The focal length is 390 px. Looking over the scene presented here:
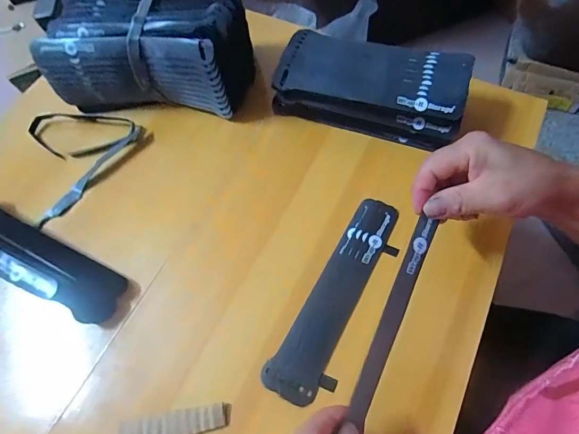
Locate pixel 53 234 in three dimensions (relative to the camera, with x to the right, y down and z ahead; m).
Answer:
(-0.230, 0.017, 0.433)

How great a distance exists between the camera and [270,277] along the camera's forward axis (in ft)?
1.37

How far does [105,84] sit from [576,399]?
1.712ft

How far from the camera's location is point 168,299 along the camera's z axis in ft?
1.31

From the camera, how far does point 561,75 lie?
0.92 meters

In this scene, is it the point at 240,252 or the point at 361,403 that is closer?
the point at 361,403

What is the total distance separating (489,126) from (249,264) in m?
0.33

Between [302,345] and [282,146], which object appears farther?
[282,146]

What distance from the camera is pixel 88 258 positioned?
0.42 meters

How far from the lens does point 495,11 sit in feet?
3.63

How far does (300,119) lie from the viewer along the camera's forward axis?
0.46 meters

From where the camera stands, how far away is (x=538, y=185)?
0.26 meters

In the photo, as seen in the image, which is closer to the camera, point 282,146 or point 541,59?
point 282,146

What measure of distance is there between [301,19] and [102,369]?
0.87 metres

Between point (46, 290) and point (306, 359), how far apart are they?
0.766 feet

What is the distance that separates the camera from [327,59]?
420mm

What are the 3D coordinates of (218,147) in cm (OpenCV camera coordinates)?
(-7.9, -8.3, 47.7)

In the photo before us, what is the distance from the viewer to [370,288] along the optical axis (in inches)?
14.86

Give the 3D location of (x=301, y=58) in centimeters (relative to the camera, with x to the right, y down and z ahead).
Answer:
(1.6, -17.2, 42.8)

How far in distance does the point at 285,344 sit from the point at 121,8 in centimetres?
40.4

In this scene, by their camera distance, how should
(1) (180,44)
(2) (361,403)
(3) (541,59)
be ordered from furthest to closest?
1. (3) (541,59)
2. (1) (180,44)
3. (2) (361,403)

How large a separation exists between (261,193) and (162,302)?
0.15 m

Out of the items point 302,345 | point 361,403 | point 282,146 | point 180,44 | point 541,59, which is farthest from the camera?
point 541,59
